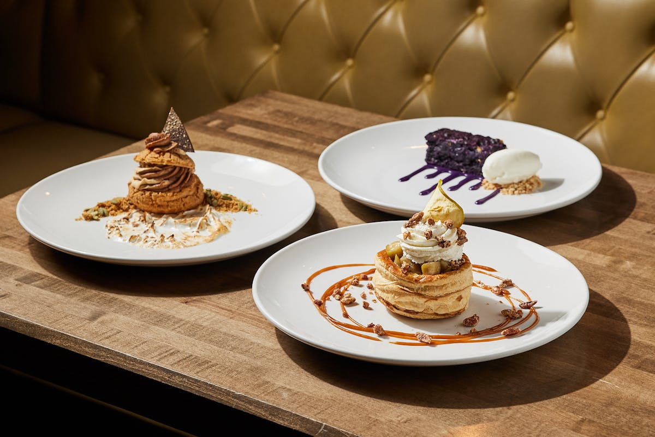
Input: The caramel sauce swirl at 412,337 nearer to the lens than the purple dessert at 459,150?
(a) No
(b) Yes
Output: b
Input: Point 117,216 nearer to the lens than the vol-au-vent pastry at 426,264?
(a) Yes
(b) No
Output: b
Input: Is it the whipped cream swirl at 430,241 or point 480,74 that's farther from the camera?
(a) the whipped cream swirl at 430,241
(b) point 480,74
Output: b
Input: what is distance of the golden pastry crust at 422,290 to the camera
(a) 160.0cm
(b) 88.4cm
Output: b
Input: Work out how far point 188,243 is from the camera's viewpoint.
(a) 59.4cm
(b) 34.4cm
(c) 102.4cm
(d) 176.5cm
Output: c
Input: camera to point 86,294 distance pls
(a) 94.8cm
(b) 135.0cm
Output: a
Input: Roughly how far is the vol-au-vent pastry at 426,264 from the caramel sauce swirl at 412,337 in the actual scene?
(a) 1.8cm
(b) 6.3cm
(c) 3.3cm
(d) 11.9cm
Output: b
Input: How long would a straight line from point 188,243 to the whipped cream swirl at 430,241 be?
(a) 24.3cm
(b) 15.1cm
(c) 39.2cm
Output: a
